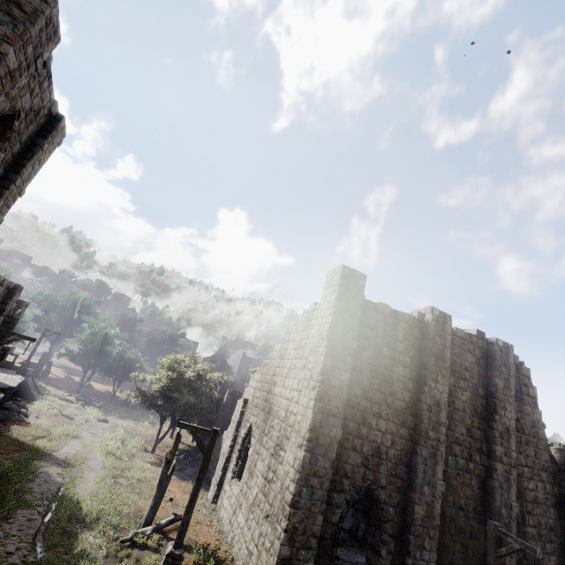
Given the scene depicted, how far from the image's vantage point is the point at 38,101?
369 inches

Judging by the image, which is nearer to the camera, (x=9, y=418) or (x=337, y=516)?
(x=337, y=516)

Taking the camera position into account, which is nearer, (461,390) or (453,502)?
(453,502)

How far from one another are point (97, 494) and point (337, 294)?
15.0 metres

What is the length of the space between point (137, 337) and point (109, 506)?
170 feet

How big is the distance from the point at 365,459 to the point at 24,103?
16.7 m

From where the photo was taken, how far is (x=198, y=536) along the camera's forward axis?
12.7 m

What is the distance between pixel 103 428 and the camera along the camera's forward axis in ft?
82.1

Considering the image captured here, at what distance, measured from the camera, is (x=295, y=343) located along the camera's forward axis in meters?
14.8

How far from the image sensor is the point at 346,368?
11.1 metres

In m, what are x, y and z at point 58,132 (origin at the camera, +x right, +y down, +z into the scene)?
(-8.84, -5.91, 11.16)

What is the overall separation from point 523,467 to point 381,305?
10484mm

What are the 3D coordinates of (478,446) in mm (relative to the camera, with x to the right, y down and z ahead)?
(8869, 7427, 12812)

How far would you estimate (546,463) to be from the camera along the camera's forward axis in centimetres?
1407

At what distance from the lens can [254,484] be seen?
12930 millimetres

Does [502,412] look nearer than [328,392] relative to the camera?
No

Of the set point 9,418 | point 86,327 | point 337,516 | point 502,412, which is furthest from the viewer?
point 86,327

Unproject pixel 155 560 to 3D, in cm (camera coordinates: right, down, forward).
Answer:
(-446, 977, 994)

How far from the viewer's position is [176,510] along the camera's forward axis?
14.4m

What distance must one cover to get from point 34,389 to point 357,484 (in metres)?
33.5

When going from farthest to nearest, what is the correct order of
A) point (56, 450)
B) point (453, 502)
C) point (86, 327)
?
point (86, 327), point (56, 450), point (453, 502)

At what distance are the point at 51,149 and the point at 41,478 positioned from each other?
15.1 meters

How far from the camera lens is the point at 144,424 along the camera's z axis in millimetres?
31312
